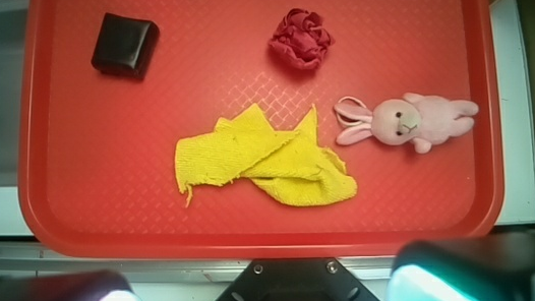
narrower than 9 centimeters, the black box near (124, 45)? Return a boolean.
True
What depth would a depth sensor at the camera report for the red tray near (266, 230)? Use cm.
Somewhere near 28.0 centimeters.
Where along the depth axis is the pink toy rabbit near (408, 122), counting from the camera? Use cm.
Somewhere near 26.1 centimeters.
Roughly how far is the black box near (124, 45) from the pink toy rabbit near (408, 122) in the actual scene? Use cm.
Estimated: 23.4 centimeters.
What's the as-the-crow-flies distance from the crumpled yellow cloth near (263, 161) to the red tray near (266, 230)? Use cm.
Roughly 5.9 centimeters in a straight line.
